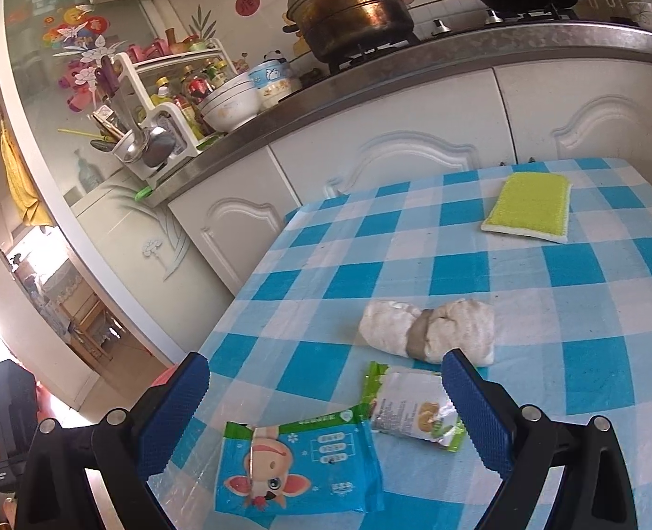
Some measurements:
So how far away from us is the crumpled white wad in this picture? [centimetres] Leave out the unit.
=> 18.3
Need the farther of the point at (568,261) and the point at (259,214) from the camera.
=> point at (259,214)
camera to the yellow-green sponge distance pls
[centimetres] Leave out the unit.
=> 24.9
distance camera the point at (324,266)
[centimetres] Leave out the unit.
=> 36.0
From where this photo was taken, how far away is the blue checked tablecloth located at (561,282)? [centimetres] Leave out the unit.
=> 18.3
